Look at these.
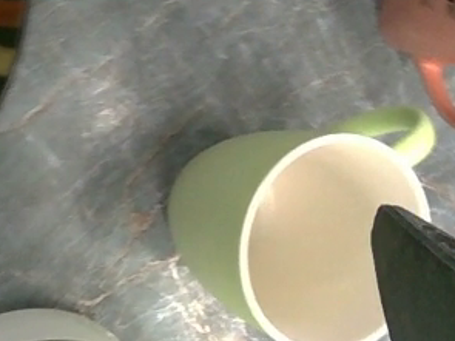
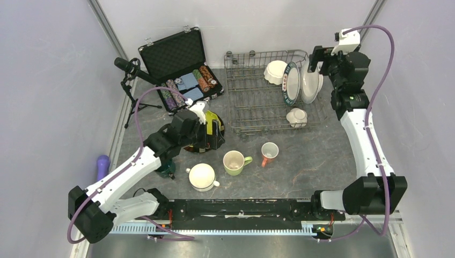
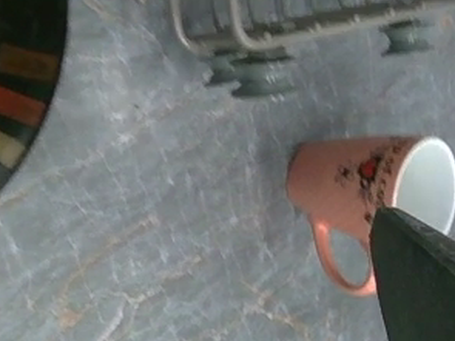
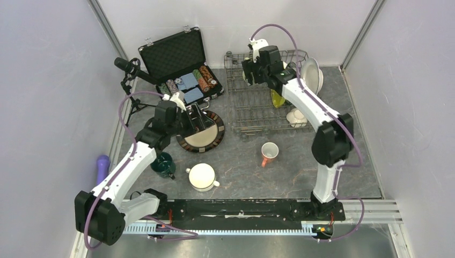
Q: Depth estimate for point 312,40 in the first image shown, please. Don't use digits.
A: thirty-five centimetres
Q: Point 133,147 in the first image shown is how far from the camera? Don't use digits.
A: thirty-one centimetres
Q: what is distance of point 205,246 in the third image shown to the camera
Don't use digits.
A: forty centimetres
